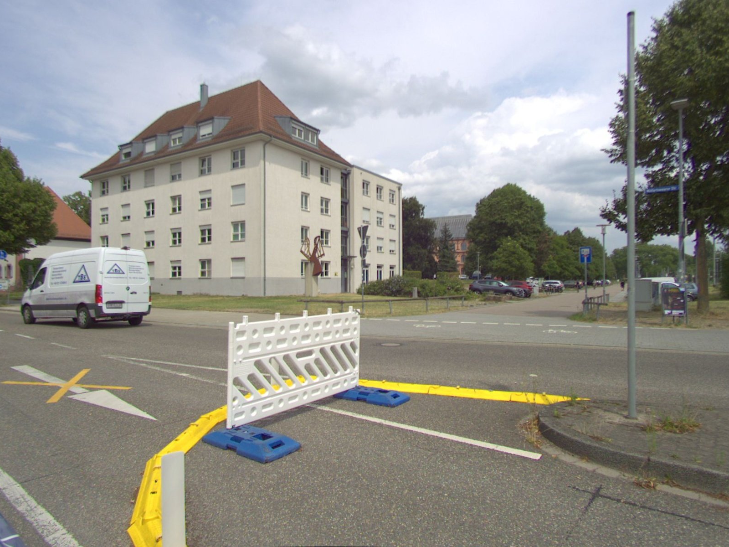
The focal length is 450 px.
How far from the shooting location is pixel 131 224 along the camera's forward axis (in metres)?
40.8

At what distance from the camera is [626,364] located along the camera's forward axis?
8.10 m

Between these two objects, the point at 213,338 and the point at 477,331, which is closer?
the point at 213,338

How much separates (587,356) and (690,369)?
1637 millimetres

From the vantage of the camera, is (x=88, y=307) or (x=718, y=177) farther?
(x=718, y=177)

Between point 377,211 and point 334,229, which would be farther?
point 377,211

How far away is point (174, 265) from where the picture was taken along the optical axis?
3765 cm

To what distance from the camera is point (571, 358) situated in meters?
8.78

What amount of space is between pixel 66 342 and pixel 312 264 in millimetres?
22183

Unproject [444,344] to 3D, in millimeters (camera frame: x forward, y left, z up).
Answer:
(10808, -1847, -1618)

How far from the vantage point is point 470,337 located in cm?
1210

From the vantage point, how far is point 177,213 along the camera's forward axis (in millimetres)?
37616

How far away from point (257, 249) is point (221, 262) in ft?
12.8

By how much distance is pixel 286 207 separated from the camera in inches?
1378

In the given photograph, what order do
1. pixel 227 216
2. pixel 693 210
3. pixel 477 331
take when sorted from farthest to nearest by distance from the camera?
pixel 227 216 > pixel 693 210 > pixel 477 331

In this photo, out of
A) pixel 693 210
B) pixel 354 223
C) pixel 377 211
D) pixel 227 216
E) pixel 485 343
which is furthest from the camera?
pixel 377 211

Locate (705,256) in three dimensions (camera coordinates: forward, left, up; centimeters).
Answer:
(1766, -1250, 61)

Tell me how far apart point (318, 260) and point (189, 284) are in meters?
11.8

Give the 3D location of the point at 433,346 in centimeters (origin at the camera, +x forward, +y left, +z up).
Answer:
(1048, -155, -161)

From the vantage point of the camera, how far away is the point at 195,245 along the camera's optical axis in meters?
36.2

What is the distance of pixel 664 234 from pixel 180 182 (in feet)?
110

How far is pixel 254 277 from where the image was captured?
107 feet

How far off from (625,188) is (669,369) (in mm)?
12631
